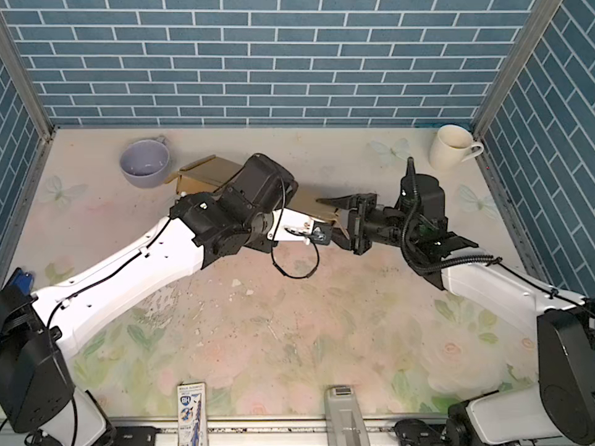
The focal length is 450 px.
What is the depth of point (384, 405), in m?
0.801
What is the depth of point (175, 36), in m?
1.060
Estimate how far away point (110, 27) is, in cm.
104.5
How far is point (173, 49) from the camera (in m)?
1.086
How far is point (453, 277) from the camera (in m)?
0.626
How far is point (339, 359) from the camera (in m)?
0.853
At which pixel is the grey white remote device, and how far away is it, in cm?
(348, 445), 71.9 cm
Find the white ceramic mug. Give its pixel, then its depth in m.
(451, 145), 1.092 m
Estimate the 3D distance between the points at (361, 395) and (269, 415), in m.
0.168
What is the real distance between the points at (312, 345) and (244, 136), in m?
0.569
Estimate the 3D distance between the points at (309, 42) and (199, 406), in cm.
80.0
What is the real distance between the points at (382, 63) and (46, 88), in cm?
85.8
